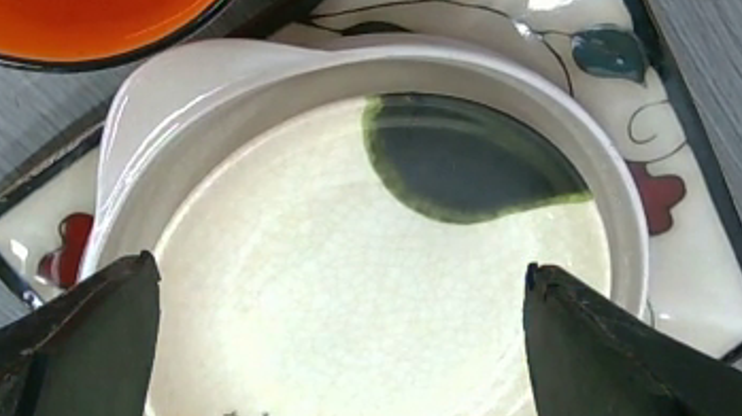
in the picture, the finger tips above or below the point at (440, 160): below
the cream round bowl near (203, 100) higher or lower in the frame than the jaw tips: higher
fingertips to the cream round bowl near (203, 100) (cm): 9
